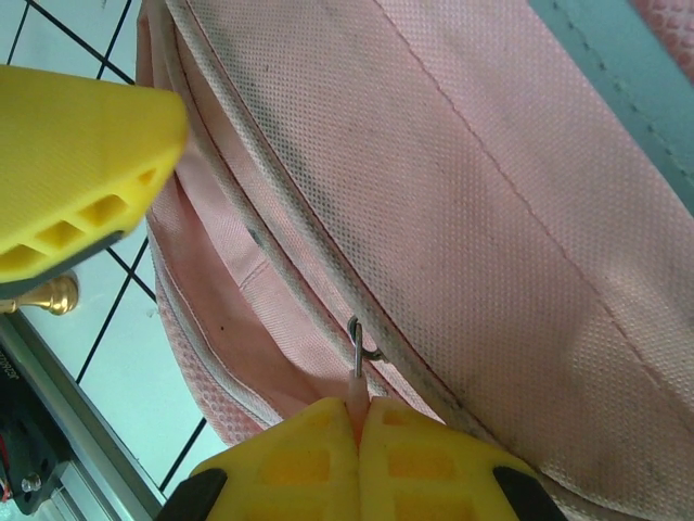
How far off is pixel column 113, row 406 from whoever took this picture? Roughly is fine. 29 cm
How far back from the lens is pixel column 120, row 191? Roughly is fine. 10 cm
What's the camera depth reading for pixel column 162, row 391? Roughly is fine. 27 cm
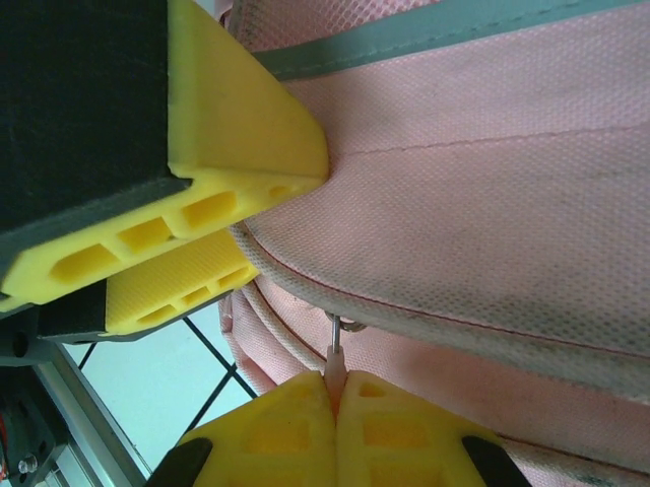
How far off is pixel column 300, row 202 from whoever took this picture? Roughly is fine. 9 cm
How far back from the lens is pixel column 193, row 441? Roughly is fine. 6 cm
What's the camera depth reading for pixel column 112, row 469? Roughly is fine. 28 cm
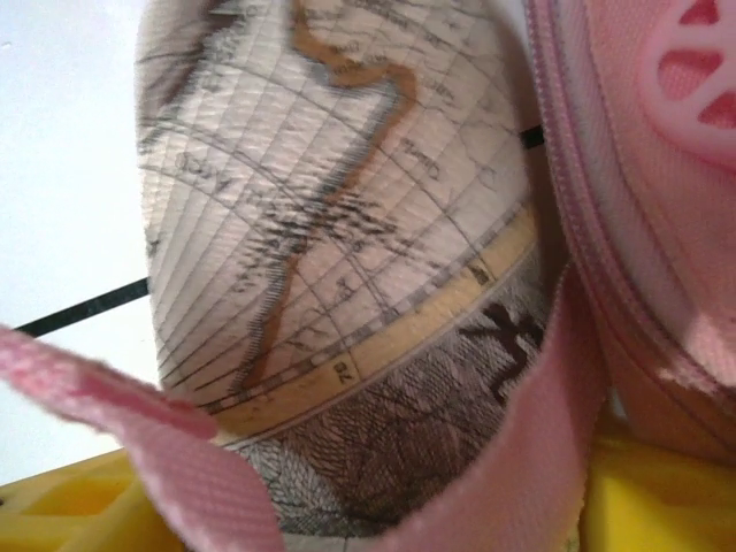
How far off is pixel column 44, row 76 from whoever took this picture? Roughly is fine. 11 cm
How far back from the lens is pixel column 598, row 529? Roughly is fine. 7 cm
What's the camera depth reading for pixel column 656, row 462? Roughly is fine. 7 cm
